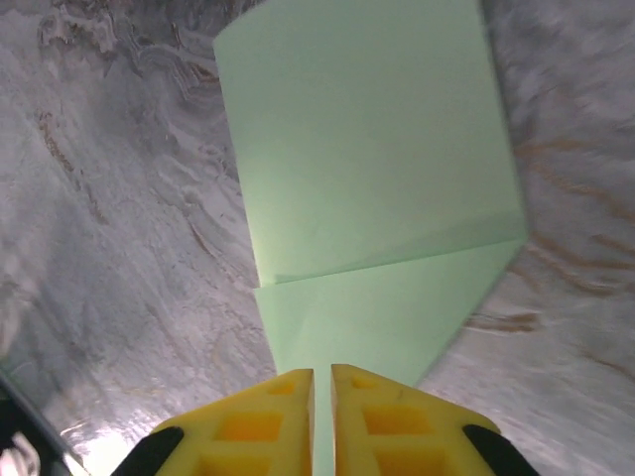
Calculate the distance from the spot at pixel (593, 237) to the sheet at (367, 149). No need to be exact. Roughly 8 cm.
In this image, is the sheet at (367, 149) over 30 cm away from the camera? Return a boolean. False
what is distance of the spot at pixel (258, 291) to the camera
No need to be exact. Looks like 17 cm.
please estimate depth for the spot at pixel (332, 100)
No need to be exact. Close to 15 cm.
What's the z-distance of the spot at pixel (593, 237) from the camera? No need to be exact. Around 11 cm.
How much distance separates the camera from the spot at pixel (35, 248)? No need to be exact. Depth: 29 cm.
